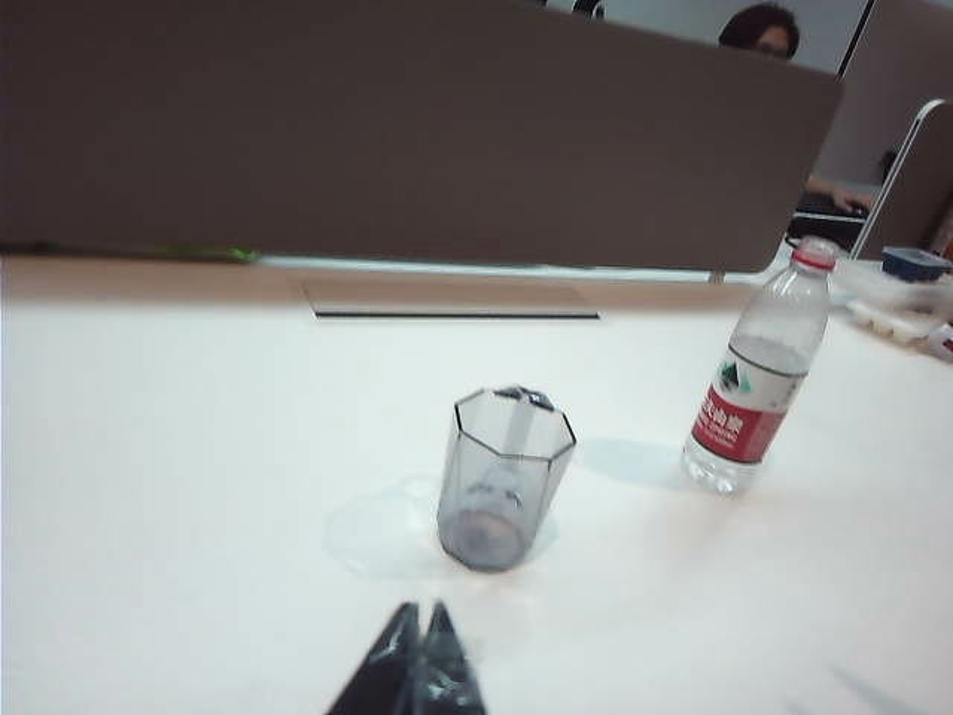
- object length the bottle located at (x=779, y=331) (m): 0.23
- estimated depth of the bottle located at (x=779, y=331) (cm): 53
